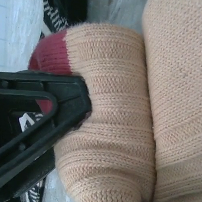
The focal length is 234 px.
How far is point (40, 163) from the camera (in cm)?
13.8
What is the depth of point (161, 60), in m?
0.086
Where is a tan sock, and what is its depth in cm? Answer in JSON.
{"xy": [111, 157], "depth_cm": 8.3}
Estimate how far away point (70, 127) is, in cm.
8.8
